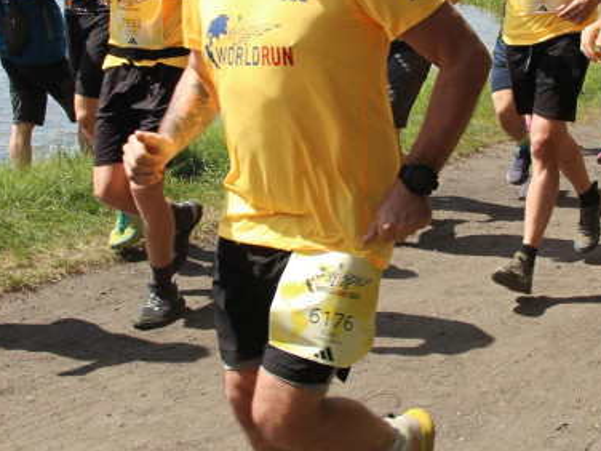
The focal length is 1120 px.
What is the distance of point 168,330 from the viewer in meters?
5.76

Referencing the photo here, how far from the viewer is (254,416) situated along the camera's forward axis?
305 cm

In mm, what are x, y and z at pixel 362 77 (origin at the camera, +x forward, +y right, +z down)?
(2897, 161, -386)

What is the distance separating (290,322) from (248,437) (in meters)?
0.54

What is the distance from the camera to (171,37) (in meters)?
5.62

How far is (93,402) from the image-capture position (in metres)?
4.91

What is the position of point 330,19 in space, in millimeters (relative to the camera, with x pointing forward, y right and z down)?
(2822, 76, -522)

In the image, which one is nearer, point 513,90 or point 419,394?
point 419,394

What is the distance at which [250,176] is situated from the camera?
9.89 ft

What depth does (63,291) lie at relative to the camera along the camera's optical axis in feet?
20.9

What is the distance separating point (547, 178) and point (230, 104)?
11.1ft

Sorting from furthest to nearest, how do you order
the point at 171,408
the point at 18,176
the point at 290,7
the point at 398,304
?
1. the point at 18,176
2. the point at 398,304
3. the point at 171,408
4. the point at 290,7

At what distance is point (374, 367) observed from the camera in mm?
5216

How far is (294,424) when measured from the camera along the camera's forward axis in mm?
2999

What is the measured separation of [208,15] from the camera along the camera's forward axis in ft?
10.0

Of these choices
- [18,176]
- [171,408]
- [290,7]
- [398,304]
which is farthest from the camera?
[18,176]

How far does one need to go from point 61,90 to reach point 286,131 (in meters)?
6.08

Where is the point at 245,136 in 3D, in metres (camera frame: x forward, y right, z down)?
(2.97, -0.14, -0.24)

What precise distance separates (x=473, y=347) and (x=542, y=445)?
3.76 ft

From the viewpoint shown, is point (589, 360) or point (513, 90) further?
point (513, 90)

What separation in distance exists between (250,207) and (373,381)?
2.15 m

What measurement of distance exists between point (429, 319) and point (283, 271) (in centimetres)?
296

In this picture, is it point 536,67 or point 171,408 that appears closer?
point 171,408
